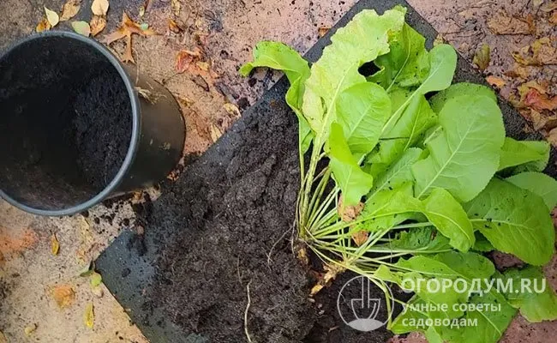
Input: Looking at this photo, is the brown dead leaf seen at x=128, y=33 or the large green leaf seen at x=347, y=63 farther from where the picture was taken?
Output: brown dead leaf
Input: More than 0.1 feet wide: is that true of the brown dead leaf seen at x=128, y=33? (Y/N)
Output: Y
